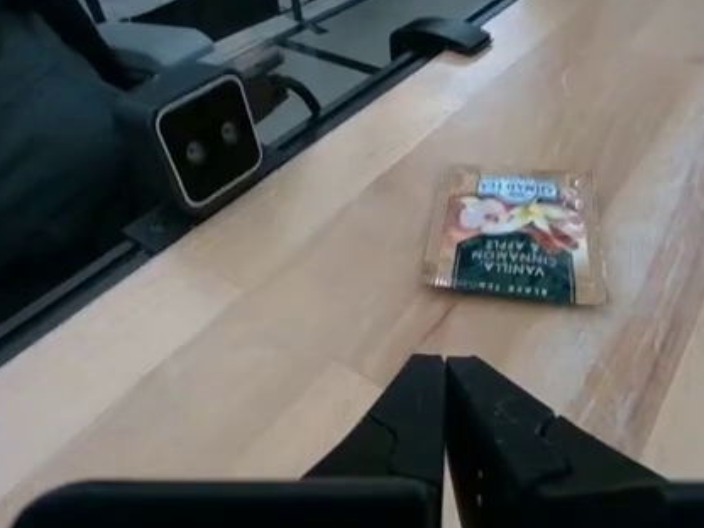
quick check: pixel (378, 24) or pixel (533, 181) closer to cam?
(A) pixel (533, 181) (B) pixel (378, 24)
(A)
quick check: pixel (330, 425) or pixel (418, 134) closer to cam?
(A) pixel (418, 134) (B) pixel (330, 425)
(B)
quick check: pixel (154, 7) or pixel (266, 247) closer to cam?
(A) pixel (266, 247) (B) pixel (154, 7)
(A)
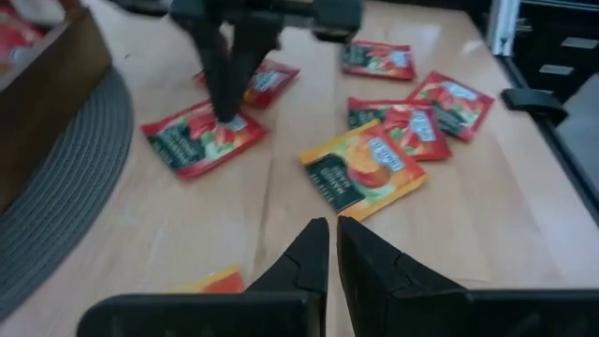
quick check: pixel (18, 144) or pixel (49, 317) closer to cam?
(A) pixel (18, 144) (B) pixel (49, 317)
(B)
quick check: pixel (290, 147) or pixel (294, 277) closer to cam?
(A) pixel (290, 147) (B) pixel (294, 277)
(B)
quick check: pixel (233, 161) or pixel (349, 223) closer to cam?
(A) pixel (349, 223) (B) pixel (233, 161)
(A)
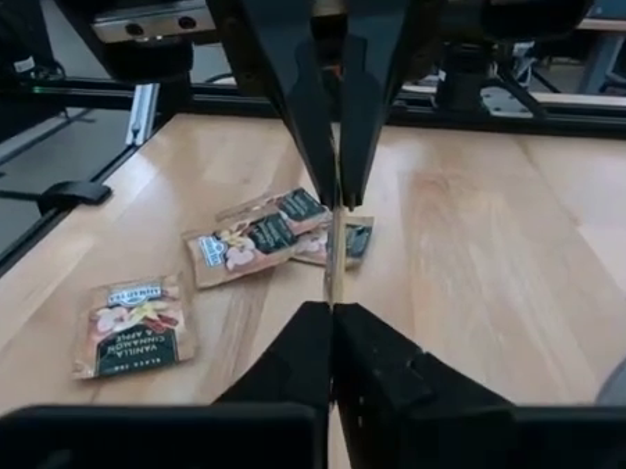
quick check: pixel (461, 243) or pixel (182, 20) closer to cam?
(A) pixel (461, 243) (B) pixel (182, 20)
(B)
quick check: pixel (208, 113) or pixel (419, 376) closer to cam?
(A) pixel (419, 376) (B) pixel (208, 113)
(A)
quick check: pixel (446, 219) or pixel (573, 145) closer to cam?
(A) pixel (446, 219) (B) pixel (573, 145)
(A)
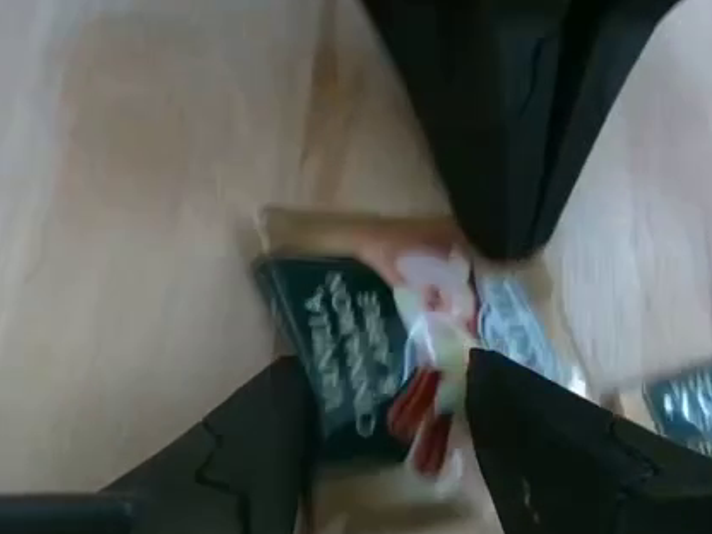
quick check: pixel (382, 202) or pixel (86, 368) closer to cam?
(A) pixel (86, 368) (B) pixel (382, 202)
(A)
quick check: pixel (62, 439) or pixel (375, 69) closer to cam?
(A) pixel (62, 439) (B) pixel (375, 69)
(A)
